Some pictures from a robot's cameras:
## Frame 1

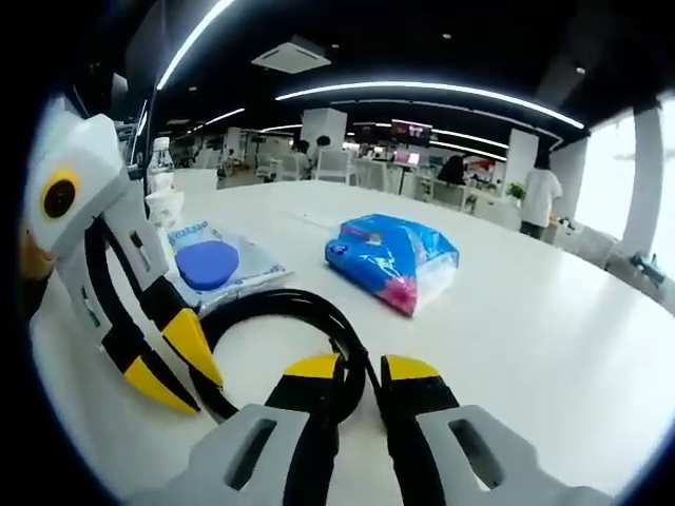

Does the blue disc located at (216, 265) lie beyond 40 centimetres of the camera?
no
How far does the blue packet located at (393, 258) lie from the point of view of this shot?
22.8 centimetres
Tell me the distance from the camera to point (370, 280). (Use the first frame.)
22.9 centimetres
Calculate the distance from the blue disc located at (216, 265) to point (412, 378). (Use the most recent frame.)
22.3 centimetres
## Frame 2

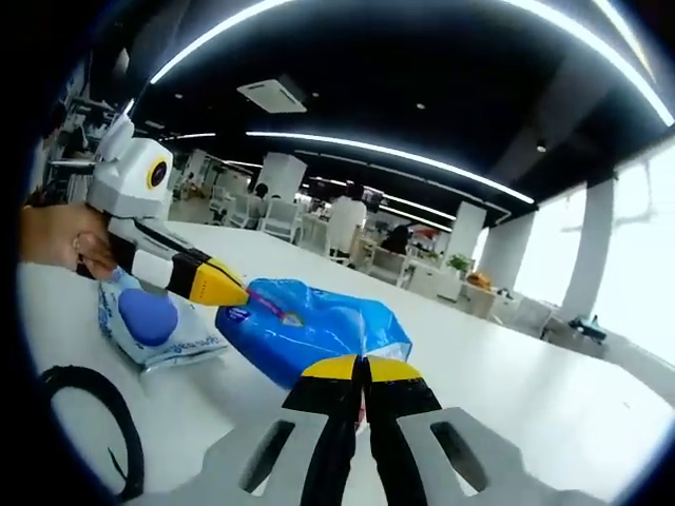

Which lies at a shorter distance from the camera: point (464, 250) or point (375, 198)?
point (375, 198)
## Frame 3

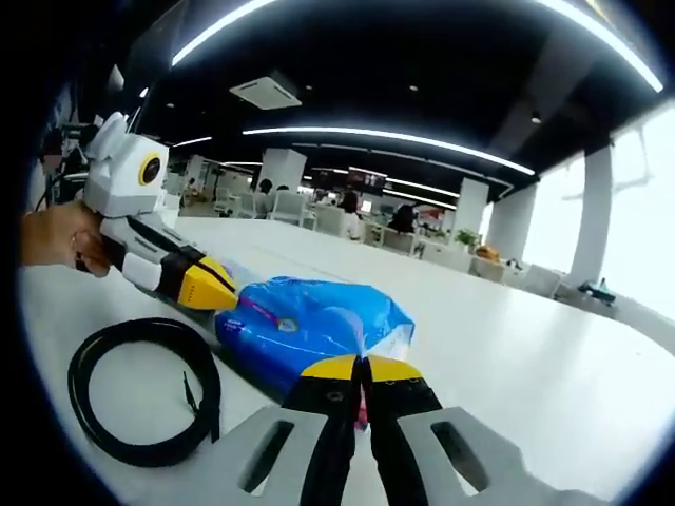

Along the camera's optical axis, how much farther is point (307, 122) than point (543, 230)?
149.5 centimetres
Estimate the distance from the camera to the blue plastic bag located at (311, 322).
16.1 centimetres
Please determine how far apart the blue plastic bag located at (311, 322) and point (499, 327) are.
36.2 centimetres
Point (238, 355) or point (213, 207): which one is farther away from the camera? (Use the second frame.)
point (213, 207)
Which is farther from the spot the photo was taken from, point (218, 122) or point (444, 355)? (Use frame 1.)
point (218, 122)
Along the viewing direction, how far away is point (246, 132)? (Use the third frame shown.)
411.5 centimetres
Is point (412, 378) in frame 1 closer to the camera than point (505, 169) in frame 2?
yes
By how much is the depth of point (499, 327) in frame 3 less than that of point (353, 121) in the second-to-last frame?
296.2 centimetres
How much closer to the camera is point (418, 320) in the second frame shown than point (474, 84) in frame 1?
190.4 centimetres
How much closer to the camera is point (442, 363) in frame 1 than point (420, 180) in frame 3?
445.5 centimetres
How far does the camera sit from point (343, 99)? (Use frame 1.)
416.8 centimetres
